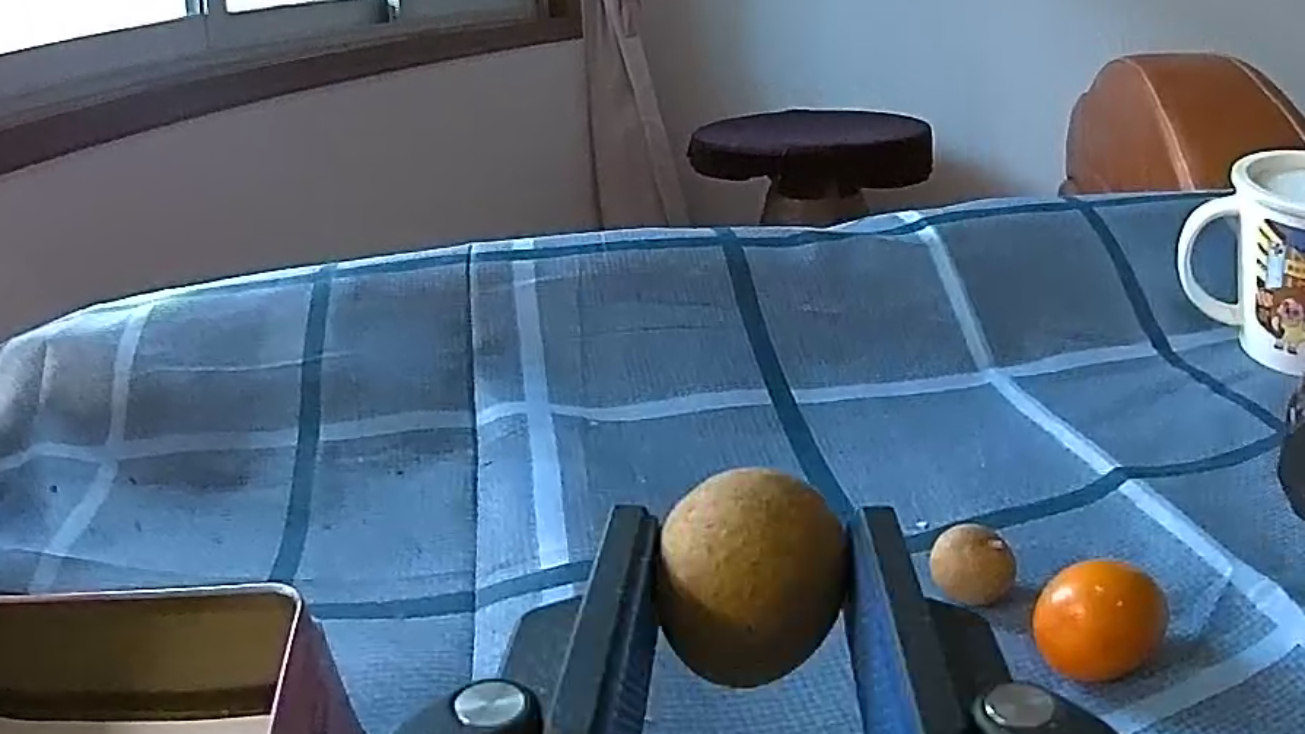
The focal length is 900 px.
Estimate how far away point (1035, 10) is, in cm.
232.6
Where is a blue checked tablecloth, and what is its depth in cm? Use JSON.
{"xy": [734, 348], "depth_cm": 40.6}
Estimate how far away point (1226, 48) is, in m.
2.185
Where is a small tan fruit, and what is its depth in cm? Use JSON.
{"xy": [970, 561], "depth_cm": 25.6}
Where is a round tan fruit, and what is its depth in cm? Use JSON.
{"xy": [753, 594], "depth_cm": 10.3}
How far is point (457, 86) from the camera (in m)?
1.893
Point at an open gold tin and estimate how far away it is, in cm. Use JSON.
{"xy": [3, 634], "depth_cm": 18.5}
